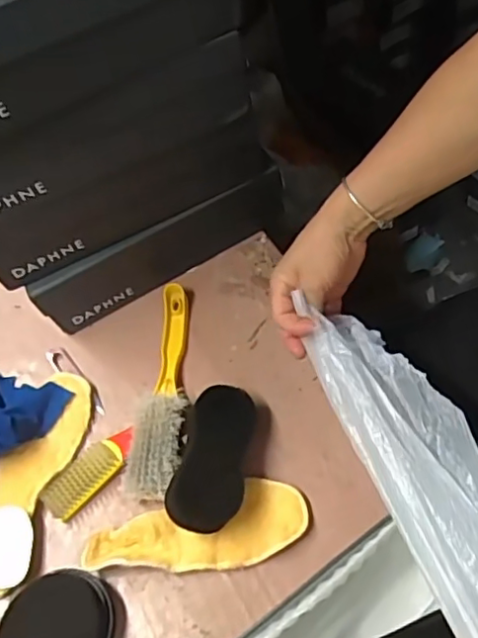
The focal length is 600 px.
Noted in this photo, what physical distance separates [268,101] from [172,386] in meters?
0.678

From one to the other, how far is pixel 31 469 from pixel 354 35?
46.15 inches

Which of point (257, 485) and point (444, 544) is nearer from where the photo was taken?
point (444, 544)

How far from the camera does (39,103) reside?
47.6 centimetres

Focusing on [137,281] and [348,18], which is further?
[348,18]

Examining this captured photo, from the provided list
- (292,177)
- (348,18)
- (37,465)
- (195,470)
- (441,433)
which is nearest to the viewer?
(441,433)

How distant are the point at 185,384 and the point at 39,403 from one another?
0.487 feet

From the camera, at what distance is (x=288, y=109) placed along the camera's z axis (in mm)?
1129

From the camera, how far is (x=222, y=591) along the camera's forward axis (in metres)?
0.565

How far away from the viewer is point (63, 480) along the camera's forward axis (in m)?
0.624

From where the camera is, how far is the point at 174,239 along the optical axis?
688mm

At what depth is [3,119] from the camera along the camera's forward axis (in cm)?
47.2

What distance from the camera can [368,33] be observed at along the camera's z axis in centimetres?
136.7

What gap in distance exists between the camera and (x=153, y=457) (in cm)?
59.3

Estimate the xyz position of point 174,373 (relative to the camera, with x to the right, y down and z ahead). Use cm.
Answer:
(-6.7, 5.6, 66.9)

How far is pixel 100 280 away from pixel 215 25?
309 mm

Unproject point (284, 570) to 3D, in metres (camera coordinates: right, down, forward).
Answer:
(0.044, 0.222, 0.560)

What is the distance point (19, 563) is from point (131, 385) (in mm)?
191

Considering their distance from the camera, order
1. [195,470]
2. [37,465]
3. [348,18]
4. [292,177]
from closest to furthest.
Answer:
[195,470] < [37,465] < [292,177] < [348,18]

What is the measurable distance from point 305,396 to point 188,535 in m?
0.174

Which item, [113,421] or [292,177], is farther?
[292,177]

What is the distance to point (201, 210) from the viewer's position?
0.670 metres

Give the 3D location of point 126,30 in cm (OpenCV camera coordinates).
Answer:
(-8.5, -22.1, 45.7)
